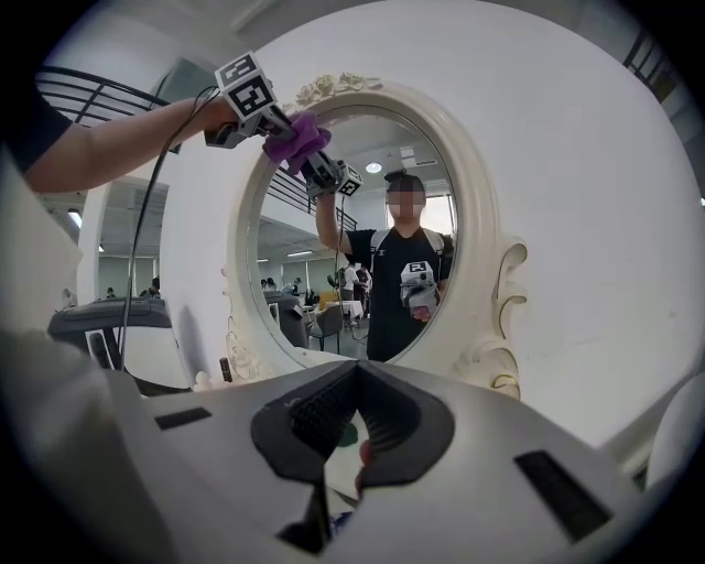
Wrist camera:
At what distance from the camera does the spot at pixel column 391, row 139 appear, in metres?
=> 3.61 metres
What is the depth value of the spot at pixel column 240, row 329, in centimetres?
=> 35 centimetres
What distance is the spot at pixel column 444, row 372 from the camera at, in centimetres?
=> 19 centimetres
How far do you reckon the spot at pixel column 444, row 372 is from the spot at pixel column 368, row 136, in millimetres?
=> 5117 millimetres
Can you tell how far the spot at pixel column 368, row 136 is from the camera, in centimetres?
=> 352 centimetres
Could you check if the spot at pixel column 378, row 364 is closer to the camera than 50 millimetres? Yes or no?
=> no
